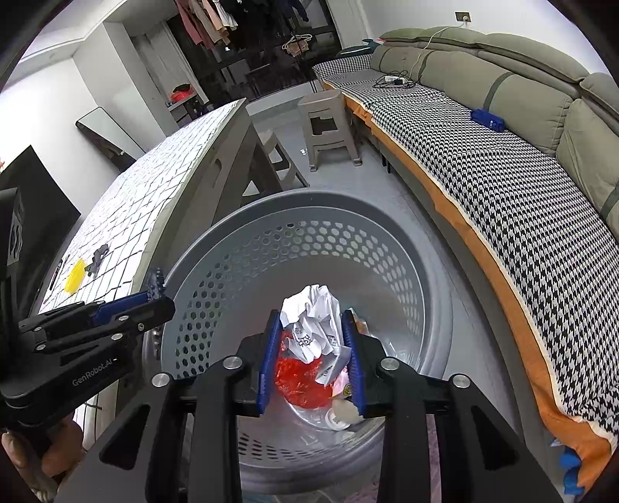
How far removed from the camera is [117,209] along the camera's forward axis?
0.43 meters

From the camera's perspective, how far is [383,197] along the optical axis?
4.075 ft

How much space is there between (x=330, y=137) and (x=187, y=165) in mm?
1306

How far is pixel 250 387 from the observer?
0.219 ft

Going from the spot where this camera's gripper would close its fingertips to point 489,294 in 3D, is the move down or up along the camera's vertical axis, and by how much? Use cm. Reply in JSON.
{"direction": "down", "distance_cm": 5.0}

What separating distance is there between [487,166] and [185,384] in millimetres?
818

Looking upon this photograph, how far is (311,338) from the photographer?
0.10m

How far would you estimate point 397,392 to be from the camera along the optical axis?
6.0cm

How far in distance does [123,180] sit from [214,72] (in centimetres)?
317.1

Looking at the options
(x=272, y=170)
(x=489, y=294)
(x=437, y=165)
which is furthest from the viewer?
(x=272, y=170)

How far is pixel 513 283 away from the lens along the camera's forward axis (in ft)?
1.24

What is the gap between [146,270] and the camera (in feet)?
0.70

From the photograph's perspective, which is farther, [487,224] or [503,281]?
[487,224]

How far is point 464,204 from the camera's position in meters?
0.53

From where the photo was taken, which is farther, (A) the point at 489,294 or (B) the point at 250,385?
(A) the point at 489,294

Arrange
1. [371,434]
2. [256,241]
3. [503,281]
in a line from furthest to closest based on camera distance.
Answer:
[503,281]
[256,241]
[371,434]

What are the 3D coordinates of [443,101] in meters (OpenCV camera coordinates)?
(0.723, -0.882, 0.912)

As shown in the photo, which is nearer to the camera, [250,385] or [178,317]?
[250,385]

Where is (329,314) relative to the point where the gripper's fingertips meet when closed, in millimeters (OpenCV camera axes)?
(8, -13, -23)

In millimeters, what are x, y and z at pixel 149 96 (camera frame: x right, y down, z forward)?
(-1661, -1729, 1560)

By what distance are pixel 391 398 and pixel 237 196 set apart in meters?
0.57

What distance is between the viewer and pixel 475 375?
56.1cm

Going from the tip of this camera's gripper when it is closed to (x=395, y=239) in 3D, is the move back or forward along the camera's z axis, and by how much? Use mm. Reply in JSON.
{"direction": "forward", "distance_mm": 53}

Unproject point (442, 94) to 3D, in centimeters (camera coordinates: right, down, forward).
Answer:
(78.4, -100.4, 98.2)

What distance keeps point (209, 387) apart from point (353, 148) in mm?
1653

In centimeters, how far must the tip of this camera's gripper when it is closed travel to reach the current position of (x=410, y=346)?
10.5

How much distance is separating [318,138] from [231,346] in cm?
152.5
